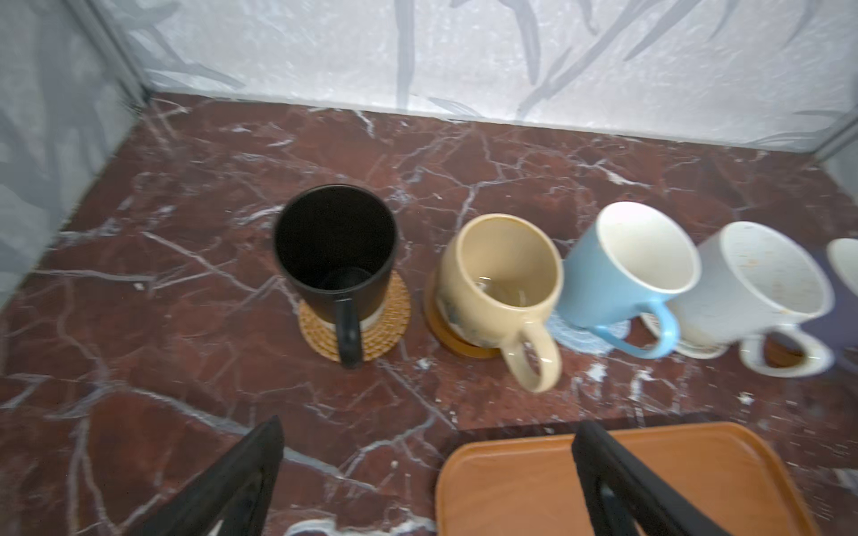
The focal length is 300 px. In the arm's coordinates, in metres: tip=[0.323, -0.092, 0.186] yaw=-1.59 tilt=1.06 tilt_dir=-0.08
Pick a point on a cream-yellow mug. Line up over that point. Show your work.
Cream-yellow mug: pixel (497, 279)
Where the gripper would land: (400, 466)
Gap right in the image ≈ 0.091 m
Gap up in the image ≈ 0.153 m
Image right, in the arm's axes = (cos(yaw), sin(yaw)) = (cos(-1.59), sin(-1.59)) = (-0.019, -1.000)
Image up, in the arm's axes = (-sin(yaw), cos(yaw)) = (1.000, -0.019)
Move = gap right × image right + gap up × image up = 0.091 × (-0.019, -1.000) + 0.153 × (1.000, -0.019) = (0.151, -0.094) m
Goal = tip + move = (0.323, -0.092) + (0.151, -0.094) = (0.474, -0.186) m
Distance to move = √(0.151² + (-0.094)²) = 0.178 m
Lined up to begin with (within 0.02 m)? 0.178 ≥ 0.02, so no
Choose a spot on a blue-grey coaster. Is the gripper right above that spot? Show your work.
Blue-grey coaster: pixel (570, 337)
Where the gripper would land: (400, 466)
Gap right in the image ≈ 0.171 m
Gap up in the image ≈ 0.106 m
Image right, in the arm's axes = (cos(yaw), sin(yaw)) = (cos(-1.59), sin(-1.59)) = (-0.019, -1.000)
Image up, in the arm's axes = (-sin(yaw), cos(yaw)) = (1.000, -0.019)
Move = gap right × image right + gap up × image up = 0.171 × (-0.019, -1.000) + 0.106 × (1.000, -0.019) = (0.103, -0.173) m
Goal = tip + move = (0.323, -0.092) + (0.103, -0.173) = (0.426, -0.265) m
Distance to move = √(0.103² + (-0.173)²) = 0.201 m
Lined up (within 0.02 m)? 0.201 ≥ 0.02, so no
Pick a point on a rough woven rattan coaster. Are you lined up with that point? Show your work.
Rough woven rattan coaster: pixel (388, 333)
Where the gripper would land: (400, 466)
Gap right in the image ≈ -0.017 m
Gap up in the image ≈ 0.102 m
Image right, in the arm's axes = (cos(yaw), sin(yaw)) = (cos(-1.59), sin(-1.59)) = (-0.019, -1.000)
Image up, in the arm's axes = (-sin(yaw), cos(yaw)) = (1.000, -0.019)
Move = gap right × image right + gap up × image up = -0.017 × (-0.019, -1.000) + 0.102 × (1.000, -0.019) = (0.102, 0.015) m
Goal = tip + move = (0.323, -0.092) + (0.102, 0.015) = (0.425, -0.077) m
Distance to move = √(0.102² + 0.015²) = 0.103 m
Lined up (within 0.02 m)? 0.103 ≥ 0.02, so no
